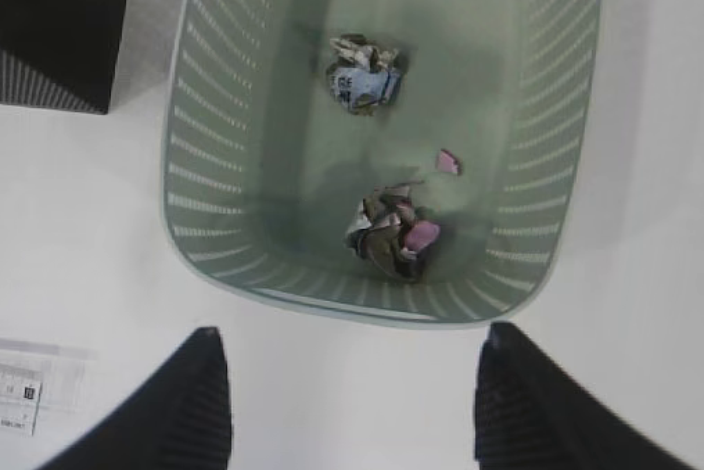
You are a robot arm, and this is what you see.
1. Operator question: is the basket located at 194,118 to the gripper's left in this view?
Yes
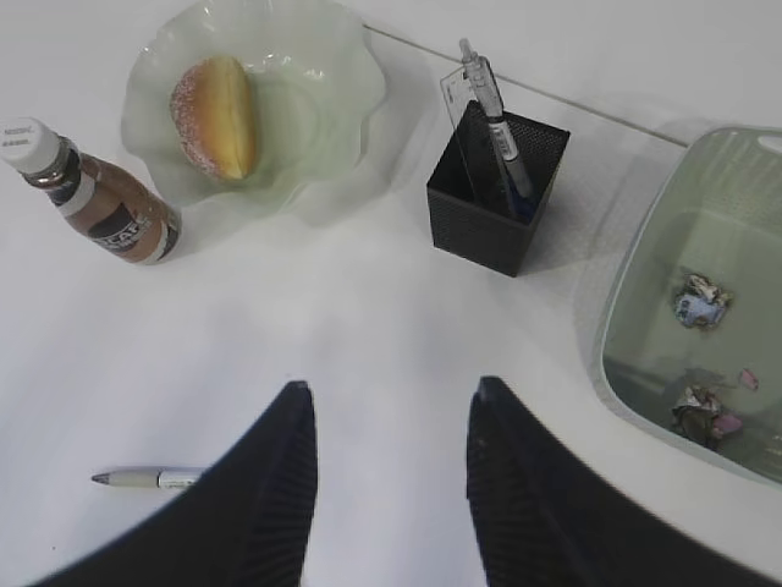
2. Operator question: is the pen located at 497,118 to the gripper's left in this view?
No
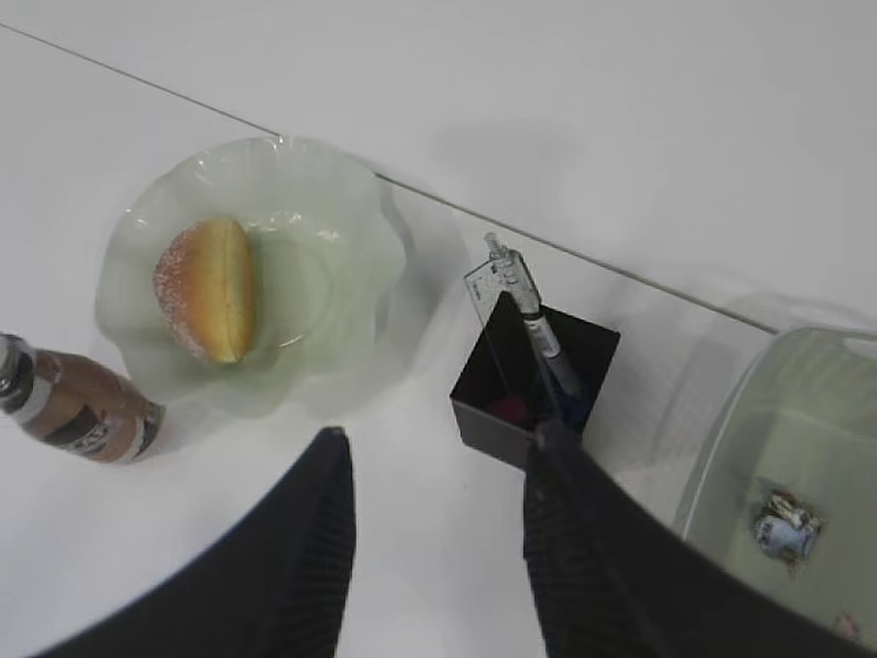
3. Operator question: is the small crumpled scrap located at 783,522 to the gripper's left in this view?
No
